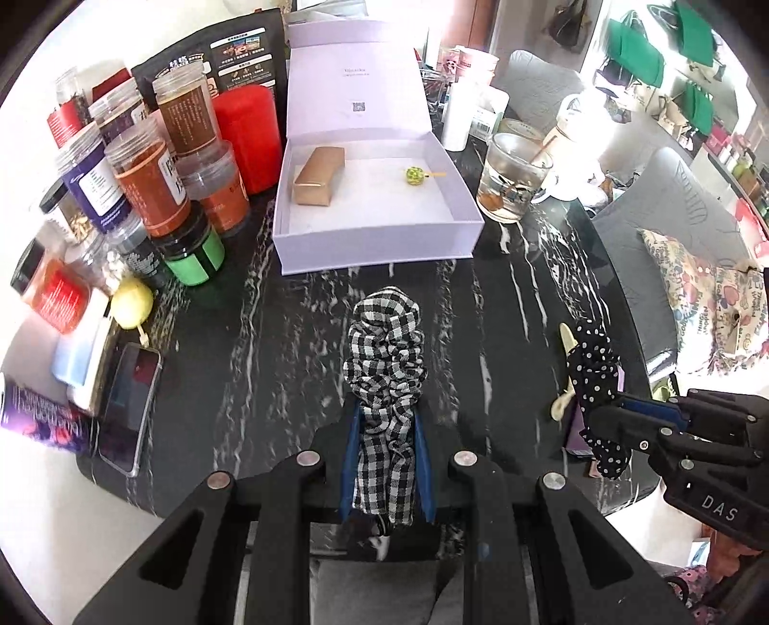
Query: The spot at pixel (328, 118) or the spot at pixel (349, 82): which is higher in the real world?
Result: spot at pixel (349, 82)
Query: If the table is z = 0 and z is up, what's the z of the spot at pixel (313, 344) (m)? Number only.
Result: 0.000
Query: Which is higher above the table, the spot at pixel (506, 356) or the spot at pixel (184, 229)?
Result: spot at pixel (184, 229)
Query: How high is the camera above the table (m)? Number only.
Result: 0.260
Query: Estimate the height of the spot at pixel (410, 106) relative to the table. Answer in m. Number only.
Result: 0.086
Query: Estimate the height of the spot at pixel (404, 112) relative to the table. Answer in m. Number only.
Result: 0.079
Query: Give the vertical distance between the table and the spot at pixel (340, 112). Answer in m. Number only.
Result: 0.080
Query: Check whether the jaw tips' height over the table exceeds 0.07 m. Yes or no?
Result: Yes
